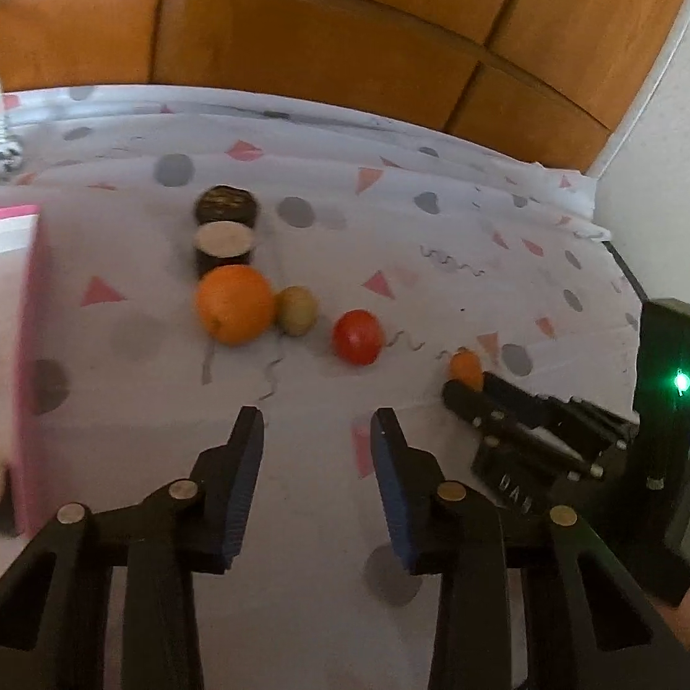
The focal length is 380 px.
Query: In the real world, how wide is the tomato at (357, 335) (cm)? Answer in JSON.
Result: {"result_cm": 3.0}
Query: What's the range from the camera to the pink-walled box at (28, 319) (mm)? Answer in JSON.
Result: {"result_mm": 146}
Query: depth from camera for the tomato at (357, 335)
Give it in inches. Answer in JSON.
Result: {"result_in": 8.0}
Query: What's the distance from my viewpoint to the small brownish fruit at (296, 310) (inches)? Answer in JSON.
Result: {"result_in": 8.1}
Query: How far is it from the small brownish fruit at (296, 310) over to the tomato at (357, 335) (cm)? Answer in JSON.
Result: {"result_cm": 3.6}
